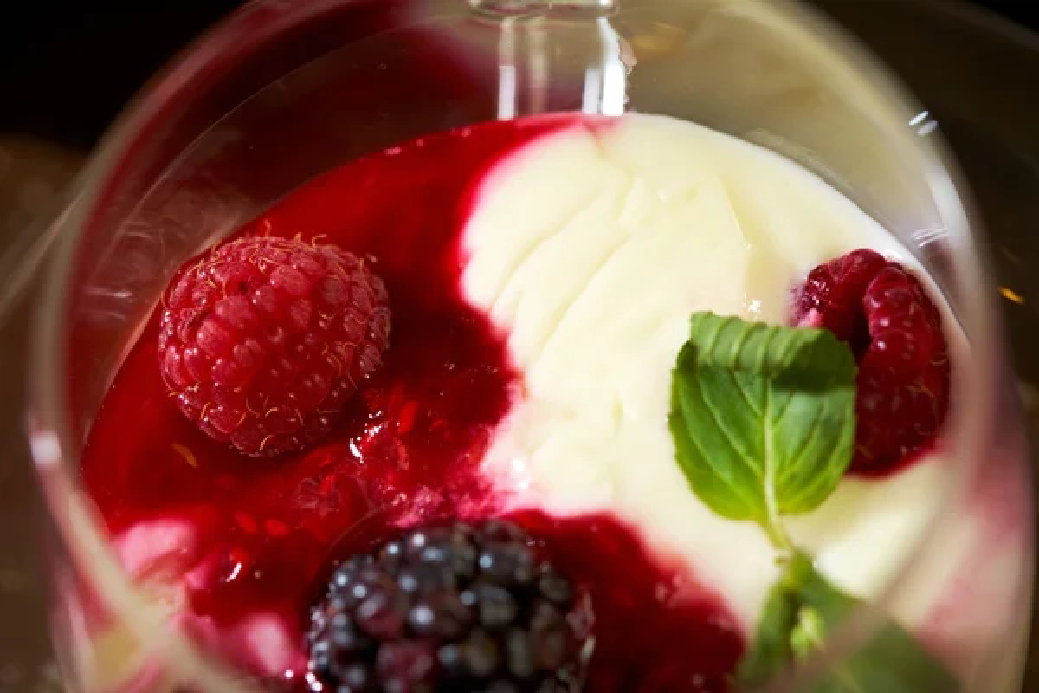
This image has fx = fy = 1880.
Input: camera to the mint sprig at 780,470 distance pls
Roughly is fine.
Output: Roughly 16 cm.
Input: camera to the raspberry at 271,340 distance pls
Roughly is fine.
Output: Roughly 17 cm.
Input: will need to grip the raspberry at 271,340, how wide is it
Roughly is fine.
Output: Looks like 2 cm.
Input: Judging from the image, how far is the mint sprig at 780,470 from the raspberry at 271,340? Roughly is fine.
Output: roughly 5 cm
